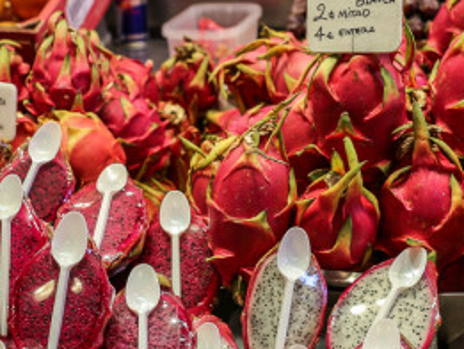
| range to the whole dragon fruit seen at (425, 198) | 62.2 cm |
